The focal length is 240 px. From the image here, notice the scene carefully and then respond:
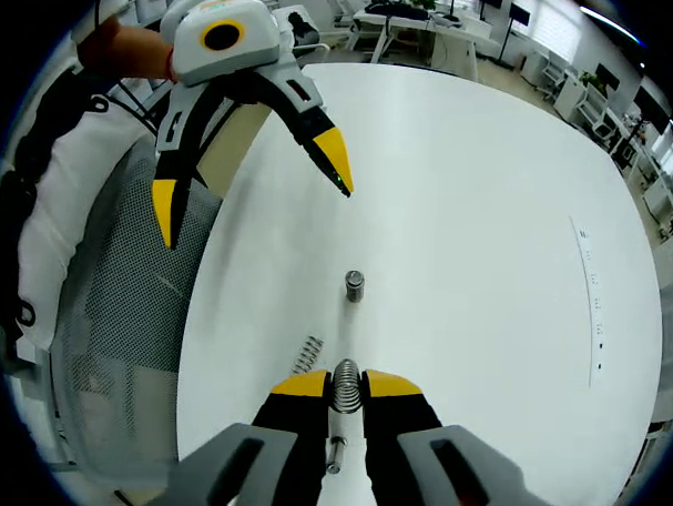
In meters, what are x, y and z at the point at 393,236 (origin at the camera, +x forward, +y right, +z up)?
(0.260, 0.064, 0.019)

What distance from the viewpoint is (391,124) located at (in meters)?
0.349

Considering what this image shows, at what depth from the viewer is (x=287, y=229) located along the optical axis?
27.5 cm

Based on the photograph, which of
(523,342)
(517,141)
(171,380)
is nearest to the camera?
(523,342)

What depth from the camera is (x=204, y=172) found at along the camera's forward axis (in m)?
1.431

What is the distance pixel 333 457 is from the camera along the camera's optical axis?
153 millimetres

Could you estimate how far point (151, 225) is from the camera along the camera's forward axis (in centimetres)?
23.2

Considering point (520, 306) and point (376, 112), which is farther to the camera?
point (376, 112)

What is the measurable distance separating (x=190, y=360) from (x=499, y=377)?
1.163ft

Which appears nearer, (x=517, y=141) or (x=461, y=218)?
(x=461, y=218)

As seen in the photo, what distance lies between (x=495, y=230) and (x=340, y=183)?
0.225 metres

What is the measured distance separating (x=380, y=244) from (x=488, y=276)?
0.443ft

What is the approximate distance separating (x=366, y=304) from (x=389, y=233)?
86mm

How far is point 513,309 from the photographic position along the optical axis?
210mm

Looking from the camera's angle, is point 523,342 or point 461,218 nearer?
point 523,342

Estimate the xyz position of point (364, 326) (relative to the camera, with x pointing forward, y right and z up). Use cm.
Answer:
(22.2, 2.7, -7.3)

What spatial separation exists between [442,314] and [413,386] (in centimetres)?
15.9

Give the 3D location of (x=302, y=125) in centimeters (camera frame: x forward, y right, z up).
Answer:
(14.4, -2.5, 8.8)

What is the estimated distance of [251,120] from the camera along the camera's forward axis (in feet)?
5.465

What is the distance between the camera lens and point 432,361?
200mm

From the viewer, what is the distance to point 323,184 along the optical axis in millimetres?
299

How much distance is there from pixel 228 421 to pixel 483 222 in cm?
39.1

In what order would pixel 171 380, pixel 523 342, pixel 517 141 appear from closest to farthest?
pixel 523 342 < pixel 171 380 < pixel 517 141
